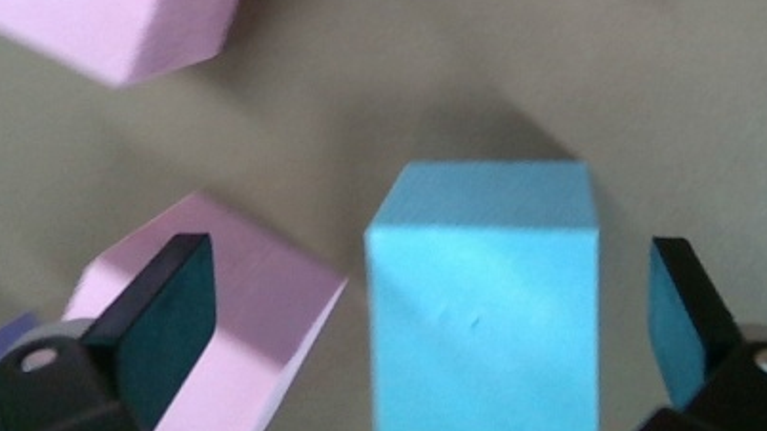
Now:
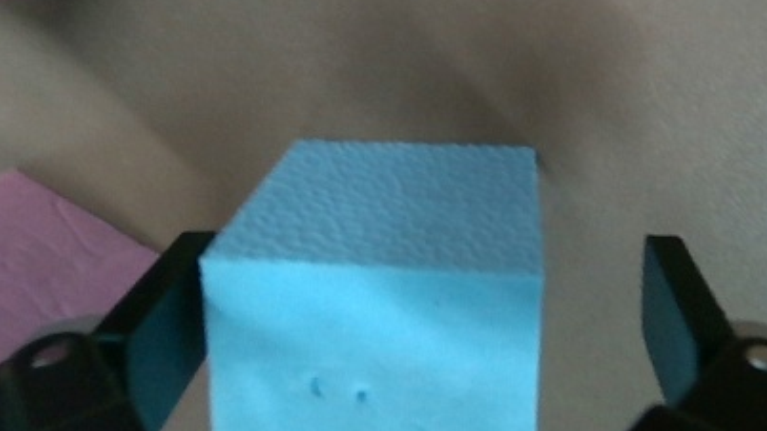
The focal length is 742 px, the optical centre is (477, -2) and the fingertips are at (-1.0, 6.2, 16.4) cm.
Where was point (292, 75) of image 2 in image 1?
[402, 117]
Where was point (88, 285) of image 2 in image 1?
[263, 269]
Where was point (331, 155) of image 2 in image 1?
[438, 168]
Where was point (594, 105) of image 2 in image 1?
[626, 130]
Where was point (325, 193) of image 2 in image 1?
[440, 190]
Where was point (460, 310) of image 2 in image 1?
[541, 260]
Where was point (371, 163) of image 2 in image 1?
[468, 172]
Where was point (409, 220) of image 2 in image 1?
[500, 205]
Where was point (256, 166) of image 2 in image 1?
[376, 185]
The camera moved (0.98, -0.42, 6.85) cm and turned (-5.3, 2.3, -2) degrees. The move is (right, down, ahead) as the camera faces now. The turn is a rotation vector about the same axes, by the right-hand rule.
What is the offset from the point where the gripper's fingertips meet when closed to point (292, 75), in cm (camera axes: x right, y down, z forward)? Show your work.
Same point in image 1: (402, 117)
Lens distortion: small
Corrected for the turn = (402, 117) rotated by (5.3, -2.3, 2) degrees = (370, 45)
Shift in x = 370 - 292 = 78 px
Pixels from centre = 370 - 477 = -107 px
Depth = (focal length × move right - pixels from centre × move ahead) / shift = (742 × 0.98 - (-107) × 6.85) / 78 = (727.16 - (-732.95)) / 78 = 1460.11 / 78 = 18.7 cm
Right of the camera = (x - centre x) × depth / focal length = (292 - 477) × 18.7 / 742 = -4.7 cm
Down from the camera = (y - centre y) × depth / focal length = (75 - (-2)) × 18.7 / 742 = 1.9 cm
Offset = (right, down, depth) - fingertips = (-4.7, 1.9, 18.7) - (-1.0, 6.2, 16.4) = (-3.7, -4.3, 2.3) cm
Between the fingers? no
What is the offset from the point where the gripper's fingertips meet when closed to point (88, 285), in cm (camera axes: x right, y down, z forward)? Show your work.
Same point in image 1: (263, 269)
Lens distortion: small
Corrected for the turn = (263, 269) rotated by (5.3, -2.3, 2) degrees = (229, 188)
Shift in x = 229 - 88 = 141 px
Pixels from centre = 229 - 477 = -248 px
Depth = (focal length × move right - pixels from centre × move ahead) / shift = (742 × 0.98 - (-248) × 6.85) / 141 = (727.16 - (-1698.8)) / 141 = 2425.96 / 141 = 17.2 cm
Right of the camera = (x - centre x) × depth / focal length = (88 - 477) × 17.2 / 742 = -9.0 cm
Down from the camera = (y - centre y) × depth / focal length = (285 - (-2)) × 17.2 / 742 = 6.7 cm
Offset = (right, down, depth) - fingertips = (-9.0, 6.7, 17.2) - (-1.0, 6.2, 16.4) = (-8.0, 0.5, 0.8) cm
Between the fingers? no
